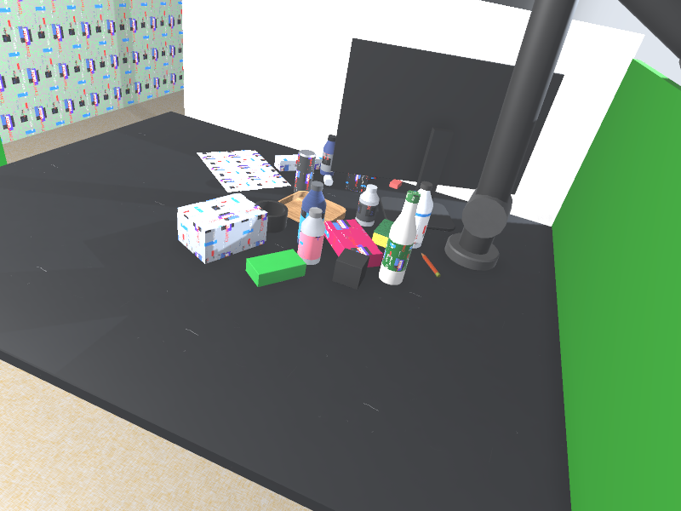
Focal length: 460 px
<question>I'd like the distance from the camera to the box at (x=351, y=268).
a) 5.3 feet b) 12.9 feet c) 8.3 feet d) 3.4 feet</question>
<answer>d)</answer>
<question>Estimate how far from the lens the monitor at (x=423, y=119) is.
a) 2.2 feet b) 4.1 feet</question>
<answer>b)</answer>
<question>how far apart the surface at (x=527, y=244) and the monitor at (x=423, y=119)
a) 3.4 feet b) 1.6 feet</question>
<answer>b)</answer>
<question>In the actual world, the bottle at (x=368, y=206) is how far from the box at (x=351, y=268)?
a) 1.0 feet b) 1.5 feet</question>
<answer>a)</answer>
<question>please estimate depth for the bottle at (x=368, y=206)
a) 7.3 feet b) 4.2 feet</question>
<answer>b)</answer>
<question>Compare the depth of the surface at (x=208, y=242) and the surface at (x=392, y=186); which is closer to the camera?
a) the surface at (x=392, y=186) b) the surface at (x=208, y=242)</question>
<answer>b)</answer>
